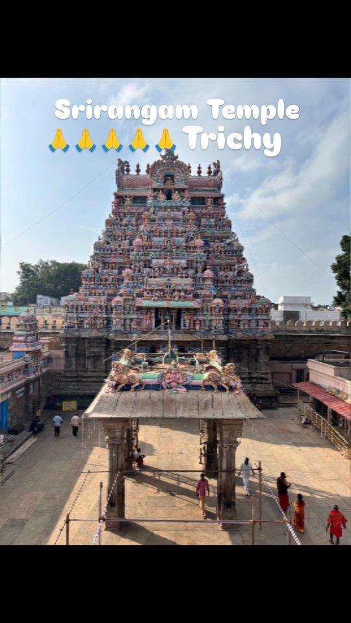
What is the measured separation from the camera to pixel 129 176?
108ft

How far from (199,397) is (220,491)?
118 inches

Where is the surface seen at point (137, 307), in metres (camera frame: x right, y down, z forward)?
(-2.55, -0.28, 25.19)

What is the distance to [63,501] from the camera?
12289 millimetres

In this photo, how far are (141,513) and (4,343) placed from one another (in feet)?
82.1

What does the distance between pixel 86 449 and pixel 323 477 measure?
10.1 meters

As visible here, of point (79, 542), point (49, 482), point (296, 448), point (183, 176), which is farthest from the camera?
point (183, 176)

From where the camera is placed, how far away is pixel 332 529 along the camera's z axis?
9.88 m

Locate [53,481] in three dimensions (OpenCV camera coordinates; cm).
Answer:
(-448, 625, 1384)

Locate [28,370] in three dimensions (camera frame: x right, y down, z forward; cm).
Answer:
(-832, 338, 2136)

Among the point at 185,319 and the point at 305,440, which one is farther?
the point at 185,319

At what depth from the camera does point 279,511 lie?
39.2 ft

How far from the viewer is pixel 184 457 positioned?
54.1 feet

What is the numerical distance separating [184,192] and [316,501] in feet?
77.0

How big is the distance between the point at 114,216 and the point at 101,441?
18.2m

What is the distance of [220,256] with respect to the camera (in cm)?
2844

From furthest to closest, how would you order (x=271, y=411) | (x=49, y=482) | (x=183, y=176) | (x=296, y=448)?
(x=183, y=176)
(x=271, y=411)
(x=296, y=448)
(x=49, y=482)

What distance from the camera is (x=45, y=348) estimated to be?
26.1 meters

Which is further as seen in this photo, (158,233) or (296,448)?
(158,233)

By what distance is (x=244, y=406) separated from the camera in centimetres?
1033

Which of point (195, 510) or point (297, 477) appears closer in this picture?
point (195, 510)

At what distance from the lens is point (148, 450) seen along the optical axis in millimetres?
17297

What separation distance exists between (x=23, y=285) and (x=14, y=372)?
166 ft
